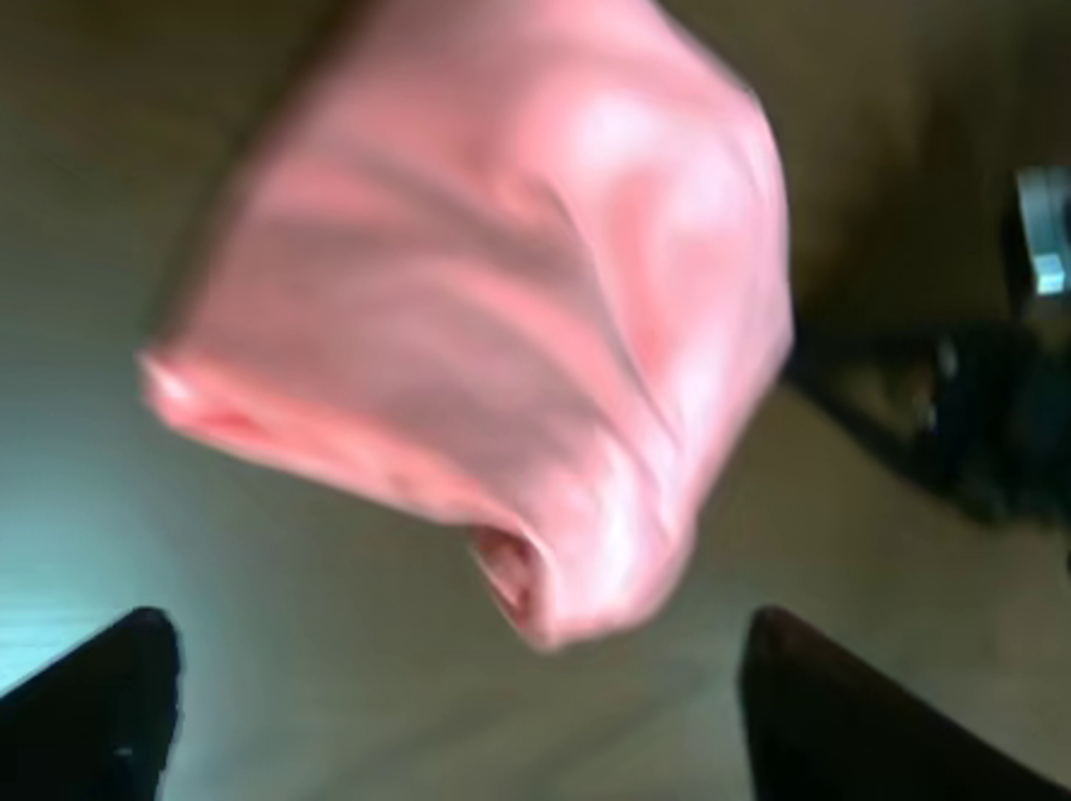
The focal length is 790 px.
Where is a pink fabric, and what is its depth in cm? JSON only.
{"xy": [480, 335], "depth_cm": 19.5}
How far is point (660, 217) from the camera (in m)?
0.208
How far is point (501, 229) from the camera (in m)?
0.200
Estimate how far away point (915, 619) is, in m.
0.418
